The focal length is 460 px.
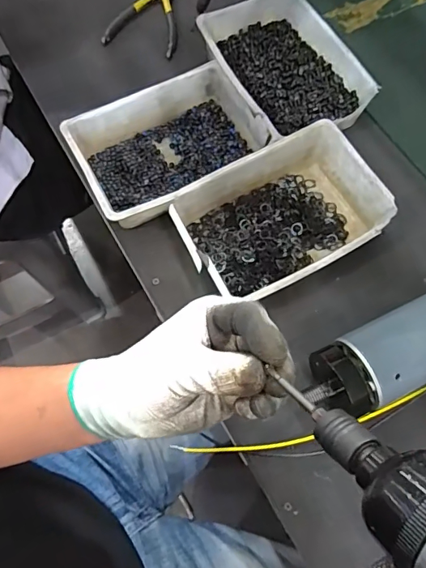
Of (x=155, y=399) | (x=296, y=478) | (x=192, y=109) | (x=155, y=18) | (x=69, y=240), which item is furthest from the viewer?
(x=69, y=240)

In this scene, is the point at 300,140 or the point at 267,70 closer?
the point at 300,140

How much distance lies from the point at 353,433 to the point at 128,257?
14.69 inches

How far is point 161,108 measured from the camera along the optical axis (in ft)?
1.832

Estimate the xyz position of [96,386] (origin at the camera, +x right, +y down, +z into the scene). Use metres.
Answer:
(-0.081, 0.072, 0.307)

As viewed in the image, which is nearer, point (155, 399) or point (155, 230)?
point (155, 399)

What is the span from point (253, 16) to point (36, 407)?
0.548 meters

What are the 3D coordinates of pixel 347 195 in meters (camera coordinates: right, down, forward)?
(0.153, -0.099, 0.539)

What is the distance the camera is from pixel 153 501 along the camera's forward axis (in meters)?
0.570

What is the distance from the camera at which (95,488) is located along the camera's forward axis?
1.575ft

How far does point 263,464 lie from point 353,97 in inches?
17.03

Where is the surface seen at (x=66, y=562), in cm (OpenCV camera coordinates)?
(-11.9, 22.6, 34.9)

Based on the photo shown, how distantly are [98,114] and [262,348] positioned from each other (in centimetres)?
39.6

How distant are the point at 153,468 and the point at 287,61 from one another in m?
0.549

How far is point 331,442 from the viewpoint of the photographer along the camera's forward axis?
0.181 m

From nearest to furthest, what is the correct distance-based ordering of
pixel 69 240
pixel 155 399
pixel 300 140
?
pixel 155 399, pixel 300 140, pixel 69 240

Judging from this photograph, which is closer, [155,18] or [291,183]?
[291,183]

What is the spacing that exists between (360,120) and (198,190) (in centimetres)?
24.0

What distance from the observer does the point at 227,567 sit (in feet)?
1.813

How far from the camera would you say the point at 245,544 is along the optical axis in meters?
0.607

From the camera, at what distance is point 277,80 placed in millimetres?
594

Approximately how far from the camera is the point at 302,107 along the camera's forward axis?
576 mm

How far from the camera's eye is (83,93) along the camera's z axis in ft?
2.020
